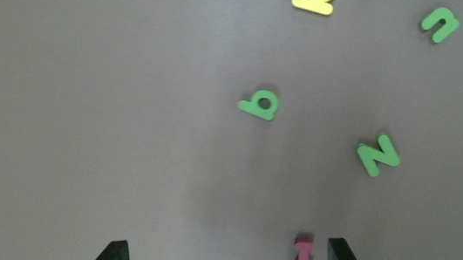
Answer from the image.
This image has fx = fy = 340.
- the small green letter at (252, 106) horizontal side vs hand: Right
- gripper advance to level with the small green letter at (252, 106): 0.14 m
